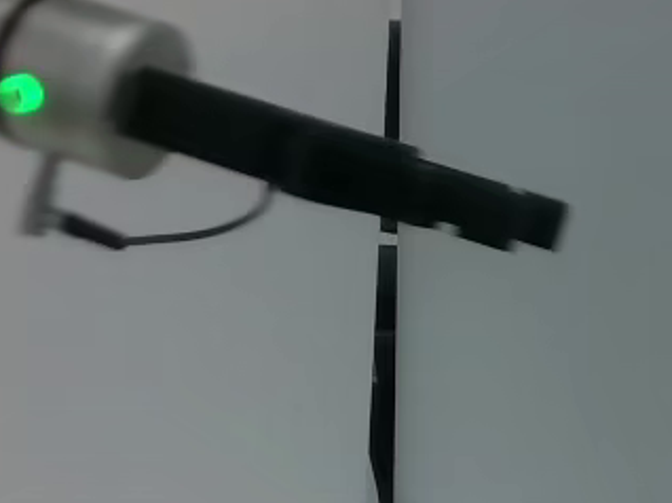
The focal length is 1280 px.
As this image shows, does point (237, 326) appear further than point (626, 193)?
Yes

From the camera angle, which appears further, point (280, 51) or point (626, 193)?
point (280, 51)

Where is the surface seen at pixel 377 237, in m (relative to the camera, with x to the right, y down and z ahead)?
(0.033, -0.011, 1.021)

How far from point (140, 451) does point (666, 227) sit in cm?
41.4

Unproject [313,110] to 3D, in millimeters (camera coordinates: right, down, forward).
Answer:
(-16, -107, 997)

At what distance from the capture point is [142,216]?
93.4cm

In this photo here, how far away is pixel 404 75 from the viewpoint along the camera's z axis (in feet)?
3.328

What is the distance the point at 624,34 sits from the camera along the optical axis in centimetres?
80.6

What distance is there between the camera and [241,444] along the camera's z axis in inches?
38.40

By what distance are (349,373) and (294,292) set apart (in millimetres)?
81

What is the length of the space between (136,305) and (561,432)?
31.7cm

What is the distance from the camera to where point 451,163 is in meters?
0.956

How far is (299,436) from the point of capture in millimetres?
997

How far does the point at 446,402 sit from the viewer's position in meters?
0.956

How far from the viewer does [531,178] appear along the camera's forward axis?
0.877 meters

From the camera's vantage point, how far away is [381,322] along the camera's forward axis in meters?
1.024

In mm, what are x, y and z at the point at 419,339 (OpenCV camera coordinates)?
(64, 68, 987)

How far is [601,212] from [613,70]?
0.089 meters

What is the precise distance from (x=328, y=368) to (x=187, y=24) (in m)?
0.278

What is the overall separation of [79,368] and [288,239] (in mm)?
185
